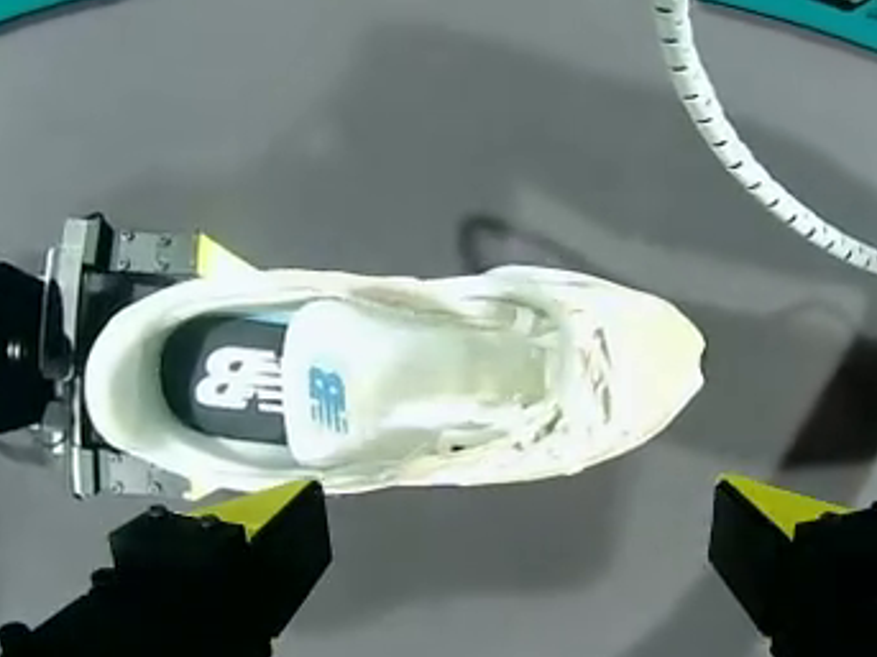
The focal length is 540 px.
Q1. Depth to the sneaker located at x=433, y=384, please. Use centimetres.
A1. 20.8 centimetres.

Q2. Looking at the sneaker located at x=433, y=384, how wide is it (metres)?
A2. 0.081 metres.

